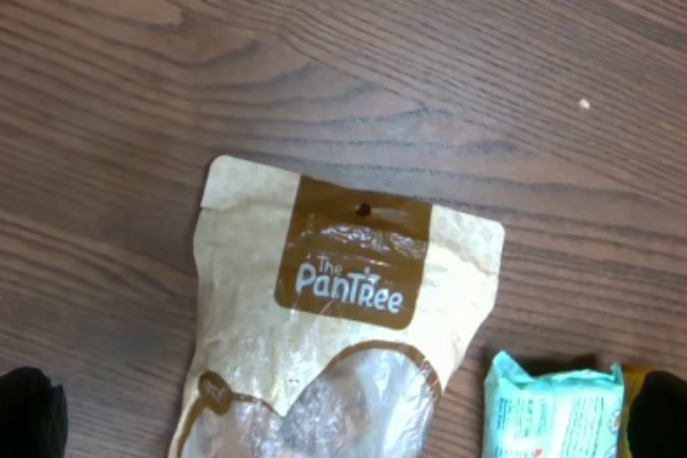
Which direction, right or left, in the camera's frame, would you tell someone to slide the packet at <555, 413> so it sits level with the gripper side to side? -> Left.
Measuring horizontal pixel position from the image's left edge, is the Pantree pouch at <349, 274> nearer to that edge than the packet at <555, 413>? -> Yes.
